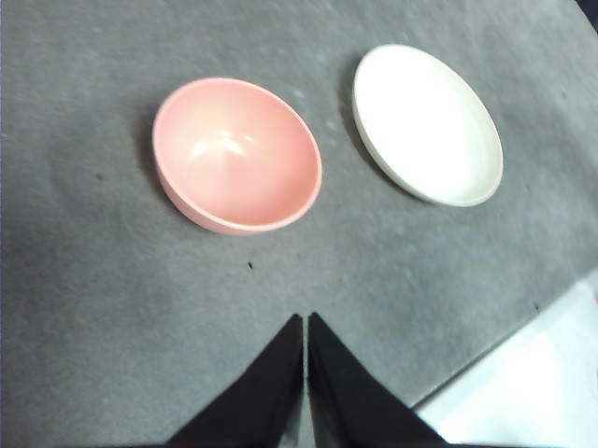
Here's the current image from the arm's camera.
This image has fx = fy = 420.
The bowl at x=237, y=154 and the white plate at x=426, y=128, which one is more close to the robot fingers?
The bowl.
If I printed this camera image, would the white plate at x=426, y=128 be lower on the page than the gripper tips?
No.
